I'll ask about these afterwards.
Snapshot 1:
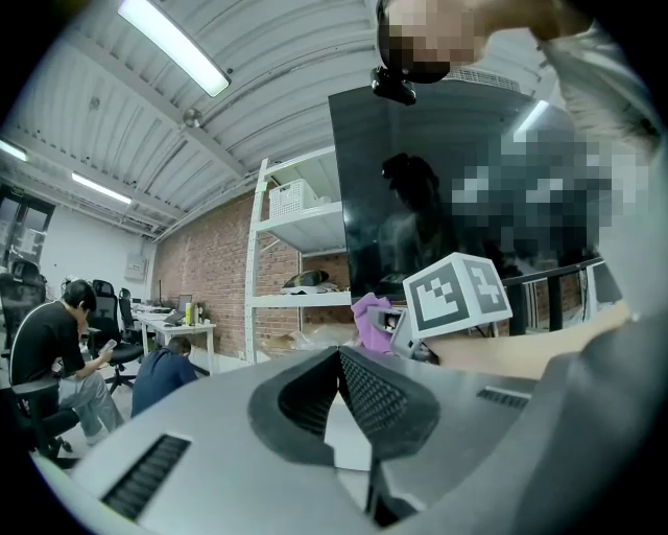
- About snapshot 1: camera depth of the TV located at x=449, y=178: 26 cm
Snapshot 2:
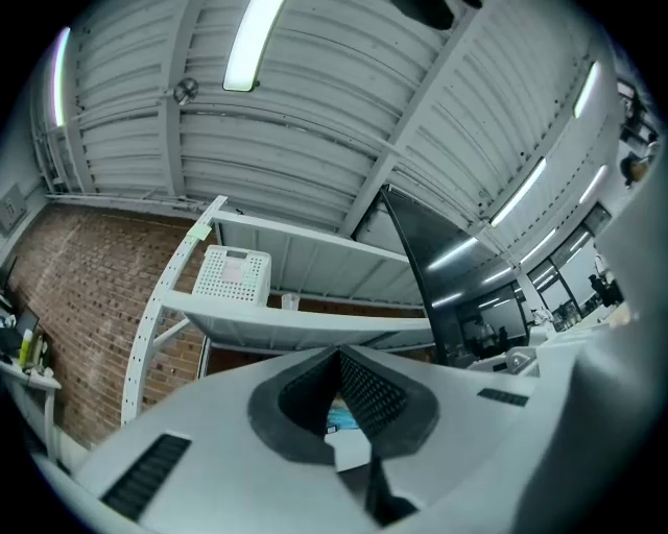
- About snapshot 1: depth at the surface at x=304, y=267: 141 cm
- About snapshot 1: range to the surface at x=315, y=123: 141 cm
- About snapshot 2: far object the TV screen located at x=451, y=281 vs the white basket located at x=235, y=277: The white basket
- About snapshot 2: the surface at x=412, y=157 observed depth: 132 cm
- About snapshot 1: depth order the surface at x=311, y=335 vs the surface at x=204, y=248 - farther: The surface at x=204, y=248
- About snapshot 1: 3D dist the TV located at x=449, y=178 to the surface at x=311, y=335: 84 cm
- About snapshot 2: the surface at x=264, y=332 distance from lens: 62 cm
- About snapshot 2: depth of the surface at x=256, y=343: 77 cm
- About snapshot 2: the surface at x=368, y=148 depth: 126 cm
